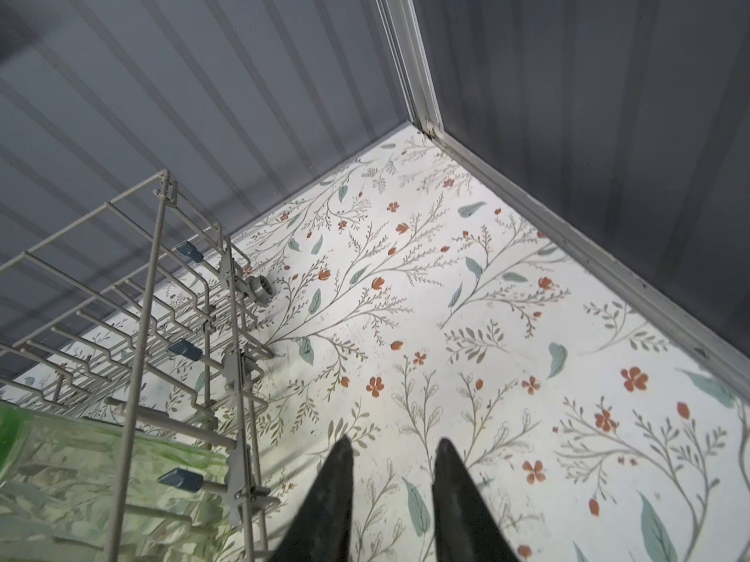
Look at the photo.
To face the green cup at 64,470 head-on, the arm should shift in its camera frame down.
The forward distance from the fingertips along the tool axis to the green cup at 64,470 is 6 cm.
With respect to the fingers, the green cup at 64,470 is located on the left.
